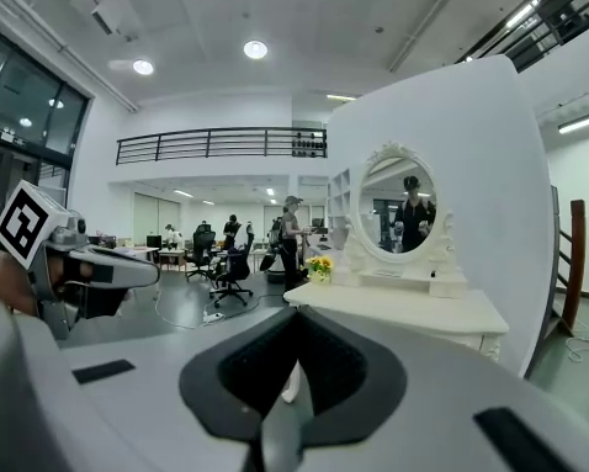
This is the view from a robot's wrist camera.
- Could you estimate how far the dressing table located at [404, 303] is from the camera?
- Looks like 749 millimetres.
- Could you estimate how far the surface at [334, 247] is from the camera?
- Looks like 2957 millimetres.
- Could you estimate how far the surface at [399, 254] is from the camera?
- Looks like 973 millimetres.
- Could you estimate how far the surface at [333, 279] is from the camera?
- Looks like 1110 millimetres.
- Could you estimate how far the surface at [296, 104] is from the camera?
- Looks like 4842 millimetres.
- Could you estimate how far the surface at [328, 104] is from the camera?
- Looks like 4900 millimetres.
